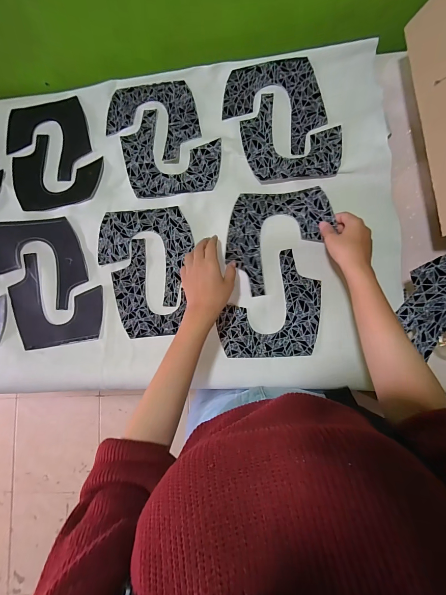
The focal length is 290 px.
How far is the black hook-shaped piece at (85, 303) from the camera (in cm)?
55.9
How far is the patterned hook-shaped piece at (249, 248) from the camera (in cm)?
50.2
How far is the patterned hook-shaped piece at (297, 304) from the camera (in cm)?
51.2
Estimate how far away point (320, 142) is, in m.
0.52
